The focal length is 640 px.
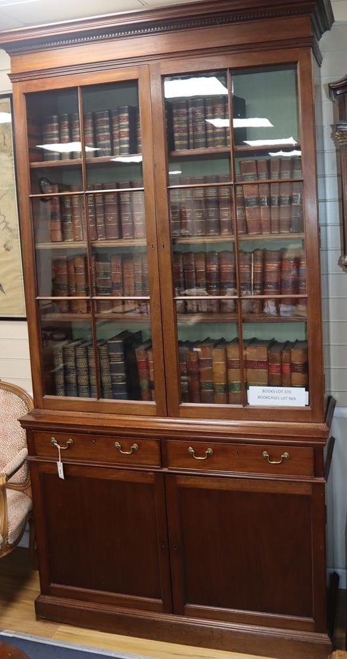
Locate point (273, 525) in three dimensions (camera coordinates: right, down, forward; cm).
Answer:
(40, 80, 259)

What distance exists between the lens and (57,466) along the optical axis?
2.86m

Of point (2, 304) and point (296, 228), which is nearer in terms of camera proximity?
point (296, 228)

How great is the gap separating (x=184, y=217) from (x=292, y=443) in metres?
1.00

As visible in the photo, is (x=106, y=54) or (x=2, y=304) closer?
(x=106, y=54)

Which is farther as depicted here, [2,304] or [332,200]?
[2,304]

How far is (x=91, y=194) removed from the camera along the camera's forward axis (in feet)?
8.92

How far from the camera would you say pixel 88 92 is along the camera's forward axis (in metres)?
2.66

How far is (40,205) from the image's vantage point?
281 centimetres

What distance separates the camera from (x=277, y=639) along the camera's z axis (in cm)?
264

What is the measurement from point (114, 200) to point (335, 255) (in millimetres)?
1005

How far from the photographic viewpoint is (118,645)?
279 cm

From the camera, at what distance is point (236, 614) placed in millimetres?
2692

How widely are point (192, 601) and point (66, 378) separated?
1117 mm

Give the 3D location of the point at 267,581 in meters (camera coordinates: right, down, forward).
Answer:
(0.39, 1.04, 2.64)

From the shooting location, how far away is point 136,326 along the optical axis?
275 cm

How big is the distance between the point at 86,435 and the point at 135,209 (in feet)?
3.27

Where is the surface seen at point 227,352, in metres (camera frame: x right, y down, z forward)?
(0.22, 0.10, 2.65)

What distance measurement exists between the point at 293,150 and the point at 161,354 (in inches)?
38.2

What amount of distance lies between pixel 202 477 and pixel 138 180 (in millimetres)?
1256

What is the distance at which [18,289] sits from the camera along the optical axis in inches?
135
